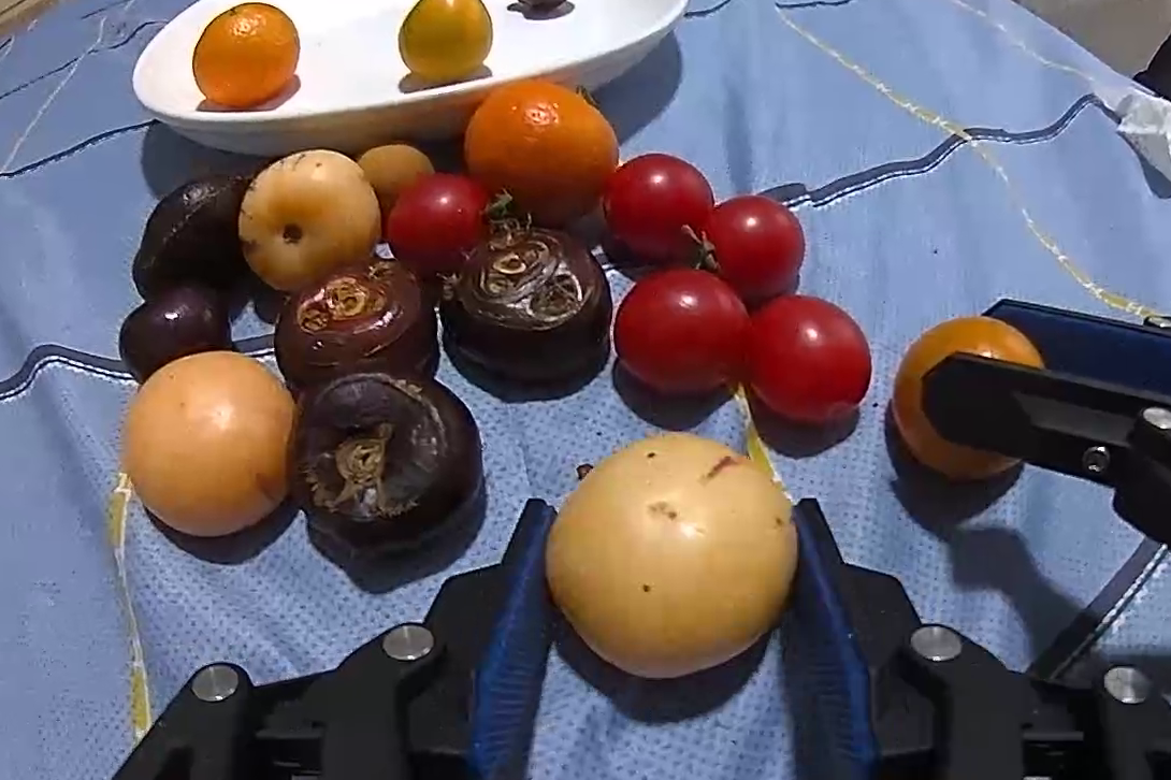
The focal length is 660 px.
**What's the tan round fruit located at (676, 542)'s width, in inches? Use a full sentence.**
In reality, the tan round fruit located at (676, 542) is 1.6 in wide.

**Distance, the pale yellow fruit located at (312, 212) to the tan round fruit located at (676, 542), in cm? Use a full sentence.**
A straight line from the pale yellow fruit located at (312, 212) to the tan round fruit located at (676, 542) would be 12.6 cm long.

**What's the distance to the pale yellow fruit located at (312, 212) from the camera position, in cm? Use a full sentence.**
In this image, the depth of the pale yellow fruit located at (312, 212) is roughly 15.0 cm.

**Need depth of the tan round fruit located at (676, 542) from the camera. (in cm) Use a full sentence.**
The tan round fruit located at (676, 542) lies at roughly 9.4 cm from the camera.

